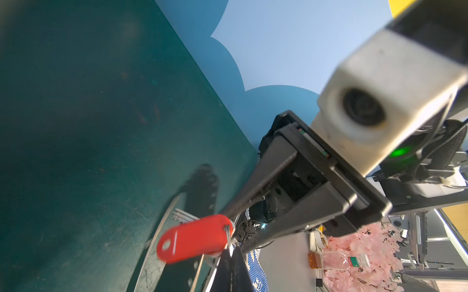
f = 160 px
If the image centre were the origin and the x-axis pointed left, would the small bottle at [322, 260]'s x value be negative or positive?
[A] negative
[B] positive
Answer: [A] negative
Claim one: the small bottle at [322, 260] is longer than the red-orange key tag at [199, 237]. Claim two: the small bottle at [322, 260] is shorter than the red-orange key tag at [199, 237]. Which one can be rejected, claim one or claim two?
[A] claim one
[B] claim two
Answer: [B] claim two
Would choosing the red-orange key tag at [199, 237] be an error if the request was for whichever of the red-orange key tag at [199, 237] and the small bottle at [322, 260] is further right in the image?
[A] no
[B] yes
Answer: [B] yes
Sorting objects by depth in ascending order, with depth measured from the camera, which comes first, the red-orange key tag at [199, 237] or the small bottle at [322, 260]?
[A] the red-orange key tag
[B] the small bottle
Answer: [A] the red-orange key tag
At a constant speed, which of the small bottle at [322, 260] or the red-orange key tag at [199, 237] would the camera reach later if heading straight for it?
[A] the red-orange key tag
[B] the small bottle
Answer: [B] the small bottle
